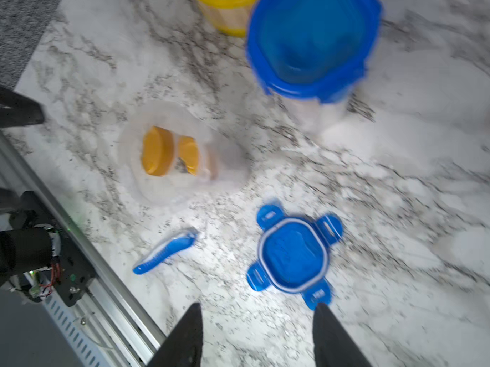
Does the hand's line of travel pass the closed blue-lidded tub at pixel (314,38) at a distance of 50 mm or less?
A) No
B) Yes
A) No
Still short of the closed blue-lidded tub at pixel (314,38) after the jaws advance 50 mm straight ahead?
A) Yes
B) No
A) Yes
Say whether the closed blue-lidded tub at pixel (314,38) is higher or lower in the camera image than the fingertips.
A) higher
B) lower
A) higher
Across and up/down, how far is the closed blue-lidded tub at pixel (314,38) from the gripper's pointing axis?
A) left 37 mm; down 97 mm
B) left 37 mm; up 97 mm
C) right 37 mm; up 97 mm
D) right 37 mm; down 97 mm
C) right 37 mm; up 97 mm
